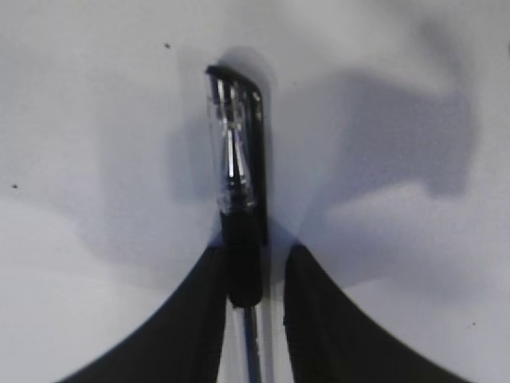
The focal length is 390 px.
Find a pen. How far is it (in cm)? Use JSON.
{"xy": [236, 116], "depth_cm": 9.4}
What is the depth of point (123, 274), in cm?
12.0
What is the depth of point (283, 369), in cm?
13.5
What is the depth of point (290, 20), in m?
0.09
